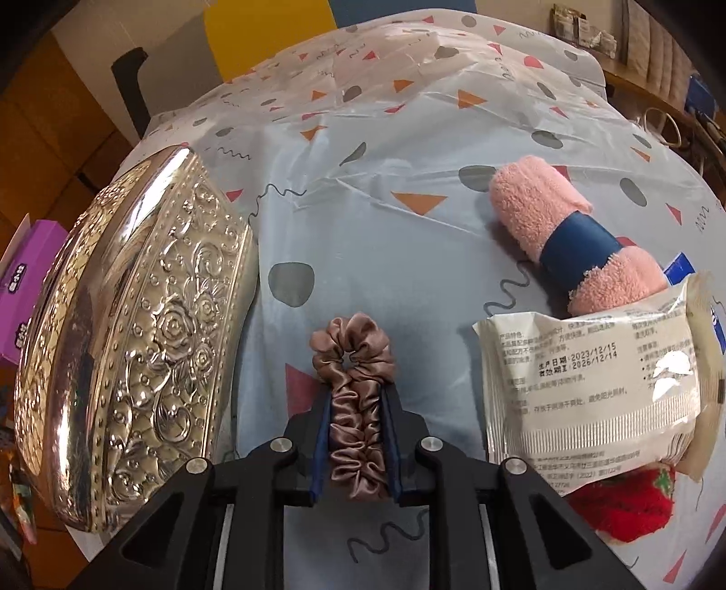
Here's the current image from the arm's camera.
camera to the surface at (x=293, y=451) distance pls 7.0cm
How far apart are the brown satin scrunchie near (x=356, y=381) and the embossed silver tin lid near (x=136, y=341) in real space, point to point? 8.5cm
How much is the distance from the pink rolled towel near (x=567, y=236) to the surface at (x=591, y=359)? 6.5cm
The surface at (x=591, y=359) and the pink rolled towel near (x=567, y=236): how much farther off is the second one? 3.3cm
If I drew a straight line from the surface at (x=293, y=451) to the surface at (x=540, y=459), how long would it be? 8.6cm
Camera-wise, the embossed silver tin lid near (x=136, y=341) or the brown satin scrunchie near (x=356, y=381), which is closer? The embossed silver tin lid
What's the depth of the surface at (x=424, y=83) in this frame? 21.1cm
